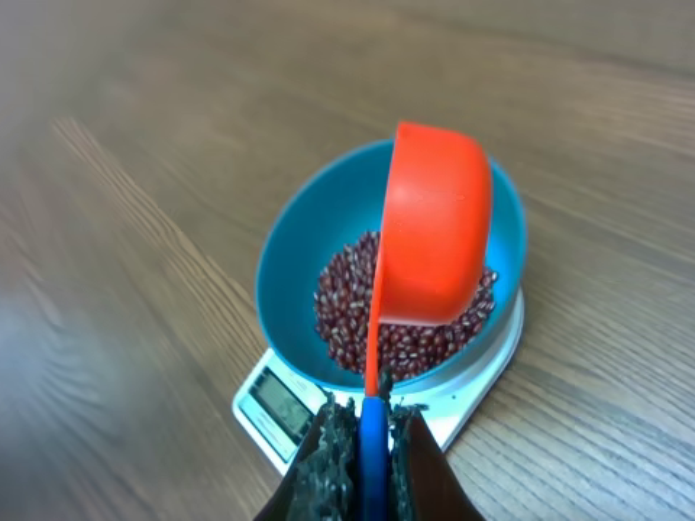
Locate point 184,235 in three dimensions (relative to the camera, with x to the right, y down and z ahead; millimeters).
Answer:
(-177, -28, 530)

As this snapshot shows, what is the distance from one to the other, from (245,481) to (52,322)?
33.6 cm

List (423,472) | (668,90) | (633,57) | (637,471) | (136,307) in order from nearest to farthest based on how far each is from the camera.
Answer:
1. (423,472)
2. (637,471)
3. (668,90)
4. (633,57)
5. (136,307)

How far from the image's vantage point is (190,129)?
641 mm

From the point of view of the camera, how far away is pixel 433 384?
249 mm

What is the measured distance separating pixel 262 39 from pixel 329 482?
721 mm

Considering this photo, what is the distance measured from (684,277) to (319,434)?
31.2 cm

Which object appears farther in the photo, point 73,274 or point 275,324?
point 73,274

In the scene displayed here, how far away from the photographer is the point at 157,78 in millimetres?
760

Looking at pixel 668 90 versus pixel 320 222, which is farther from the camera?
pixel 668 90

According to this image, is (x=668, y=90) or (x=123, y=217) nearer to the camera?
(x=668, y=90)

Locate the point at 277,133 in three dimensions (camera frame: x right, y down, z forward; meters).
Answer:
(-0.081, -0.147, 0.555)

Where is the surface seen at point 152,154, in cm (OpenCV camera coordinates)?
(-25.9, -14.2, 64.9)

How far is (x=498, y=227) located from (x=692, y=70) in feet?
0.79

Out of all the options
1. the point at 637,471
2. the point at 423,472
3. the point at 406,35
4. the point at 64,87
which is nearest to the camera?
the point at 423,472

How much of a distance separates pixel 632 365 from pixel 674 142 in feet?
0.60

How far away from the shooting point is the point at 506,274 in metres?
0.29

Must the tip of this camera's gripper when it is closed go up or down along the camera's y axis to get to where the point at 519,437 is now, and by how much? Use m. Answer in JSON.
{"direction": "down", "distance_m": 0.077}

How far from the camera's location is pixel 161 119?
689 mm

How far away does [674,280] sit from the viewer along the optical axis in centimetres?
29.2

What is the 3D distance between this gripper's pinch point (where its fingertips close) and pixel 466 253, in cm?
6.3

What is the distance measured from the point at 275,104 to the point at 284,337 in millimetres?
384

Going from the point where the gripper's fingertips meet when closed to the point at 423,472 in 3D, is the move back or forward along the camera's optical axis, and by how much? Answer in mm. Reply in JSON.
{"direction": "back", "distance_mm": 30}

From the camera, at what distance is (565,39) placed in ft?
1.43

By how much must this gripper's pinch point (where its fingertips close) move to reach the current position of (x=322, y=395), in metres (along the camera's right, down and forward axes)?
(-0.025, 0.061, 0.240)

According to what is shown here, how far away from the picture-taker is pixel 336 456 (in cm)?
6.9

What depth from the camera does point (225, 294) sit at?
459 millimetres
